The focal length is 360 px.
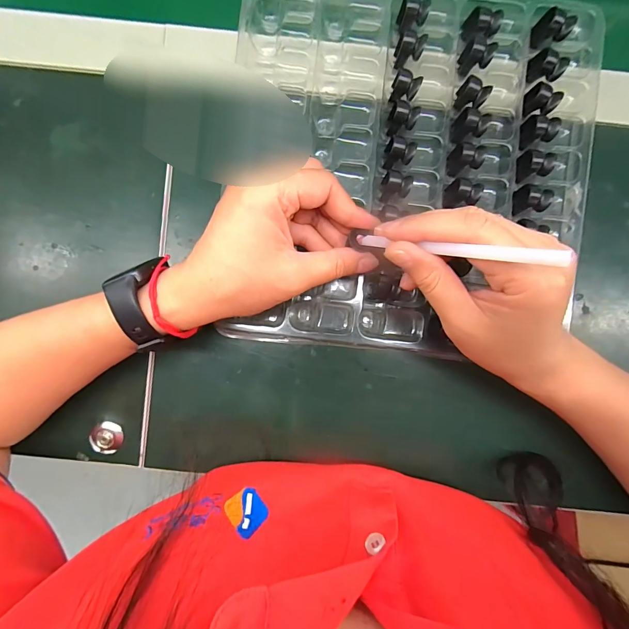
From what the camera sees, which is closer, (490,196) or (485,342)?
(485,342)

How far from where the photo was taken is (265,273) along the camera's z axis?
0.195m

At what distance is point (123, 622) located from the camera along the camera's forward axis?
145mm

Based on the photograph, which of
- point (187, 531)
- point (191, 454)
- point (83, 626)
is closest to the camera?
point (83, 626)

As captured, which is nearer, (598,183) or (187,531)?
(187,531)

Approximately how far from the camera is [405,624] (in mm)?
154

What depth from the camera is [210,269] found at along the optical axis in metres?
0.193

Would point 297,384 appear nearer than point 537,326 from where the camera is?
No

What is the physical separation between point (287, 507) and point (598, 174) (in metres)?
0.346

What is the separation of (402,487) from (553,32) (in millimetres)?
336

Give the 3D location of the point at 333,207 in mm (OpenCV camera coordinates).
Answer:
(11, -63, 208)

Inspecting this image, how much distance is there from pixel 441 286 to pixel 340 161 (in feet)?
0.429

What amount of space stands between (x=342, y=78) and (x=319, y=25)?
37 millimetres

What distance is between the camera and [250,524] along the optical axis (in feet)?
0.671

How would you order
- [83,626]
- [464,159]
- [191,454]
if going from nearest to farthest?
[83,626]
[464,159]
[191,454]

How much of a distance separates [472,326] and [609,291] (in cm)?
17.6

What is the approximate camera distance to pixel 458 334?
19.5 cm

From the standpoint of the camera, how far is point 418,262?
0.185 m

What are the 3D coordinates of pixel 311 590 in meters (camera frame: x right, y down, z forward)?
(-0.001, 0.117, 0.150)

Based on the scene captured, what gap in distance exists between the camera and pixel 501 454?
0.902 feet

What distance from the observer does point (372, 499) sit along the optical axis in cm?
22.8

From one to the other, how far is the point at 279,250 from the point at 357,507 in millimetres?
165

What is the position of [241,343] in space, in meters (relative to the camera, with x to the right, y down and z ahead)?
(-0.057, 0.023, 0.278)
